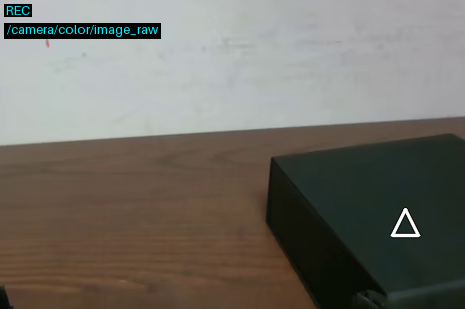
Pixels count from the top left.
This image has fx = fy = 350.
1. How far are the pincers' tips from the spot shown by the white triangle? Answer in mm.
~224 mm
